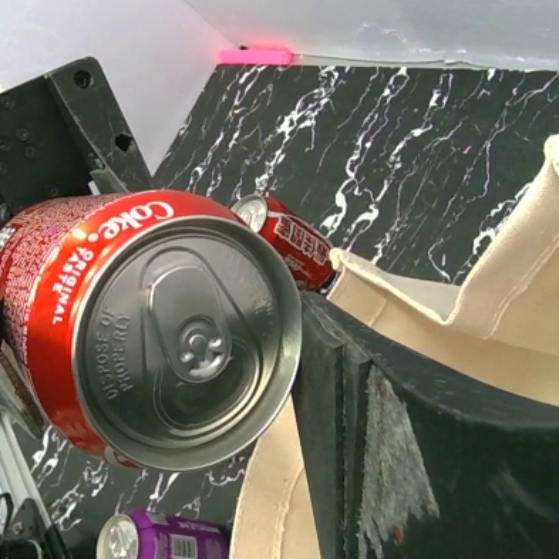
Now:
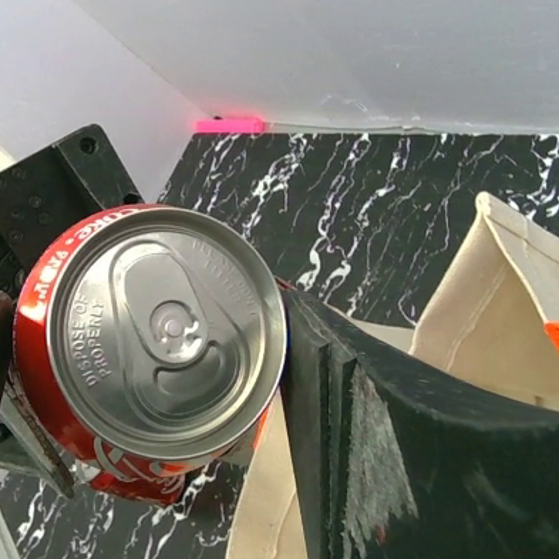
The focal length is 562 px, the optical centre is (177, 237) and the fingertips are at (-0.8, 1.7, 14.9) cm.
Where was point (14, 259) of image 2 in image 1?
out of view
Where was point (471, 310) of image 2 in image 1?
[525, 270]
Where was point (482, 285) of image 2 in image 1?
[542, 241]
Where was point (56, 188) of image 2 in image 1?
[45, 121]
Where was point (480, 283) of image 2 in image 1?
[539, 240]
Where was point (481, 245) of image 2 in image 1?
[547, 197]
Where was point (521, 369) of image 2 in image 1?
out of view
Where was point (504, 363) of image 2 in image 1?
[553, 327]
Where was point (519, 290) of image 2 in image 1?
out of view
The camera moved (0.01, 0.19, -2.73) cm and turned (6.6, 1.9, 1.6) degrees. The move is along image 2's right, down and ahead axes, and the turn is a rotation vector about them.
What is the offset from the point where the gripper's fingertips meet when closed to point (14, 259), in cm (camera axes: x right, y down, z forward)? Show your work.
Same point in image 1: out of view, so can't triangulate
Depth by eye ≈ 25.0 cm
Right of the camera = (x − centre x) × depth / focal length = (14 − 177) × 25.0 / 562 = -7.3 cm
Down from the camera = (y − centre y) × depth / focal length = (259 − 237) × 25.0 / 562 = 1.0 cm
Offset = (right, down, depth) − fingertips = (-7.3, 1.0, 25.0) − (-0.8, 1.7, 14.9) = (-6.5, -0.7, 10.1) cm
If I closed now, would that point be between the fingertips? no
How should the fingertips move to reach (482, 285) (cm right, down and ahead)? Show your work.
Same point in image 1: (542, 241)
Lens distortion: small
With the camera's turn undone = (542, 241) rotated by (-6.6, -1.9, -1.6) degrees = (519, 295)
Shift in x = 519 − 482 = 37 px
Pixels from centre = 519 − 177 = 342 px
Depth = (focal length × move right − pixels from centre × move ahead) / shift = (562 × 0.01 − 342 × (-2.73)) / 37 = (5.62 − (-933.66)) / 37 = 939.28 / 37 = 25.4 cm
Right of the camera ≈ 14.0 cm
Down from the camera ≈ 2.2 cm
Offset = (right, down, depth) − fingertips = (14.0, 2.2, 25.4) − (-0.8, 1.7, 14.9) = (14.8, 0.5, 10.5) cm
If I closed now, would that point be between the fingertips? no
